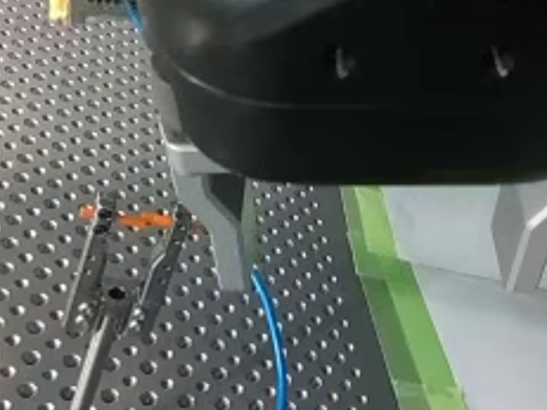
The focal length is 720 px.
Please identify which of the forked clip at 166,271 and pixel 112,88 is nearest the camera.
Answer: The forked clip at 166,271.
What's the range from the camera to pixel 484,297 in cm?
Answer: Approximately 55.3 cm.
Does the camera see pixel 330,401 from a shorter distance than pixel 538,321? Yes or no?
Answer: Yes.
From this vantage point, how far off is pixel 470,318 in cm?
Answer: Approximately 52.5 cm.
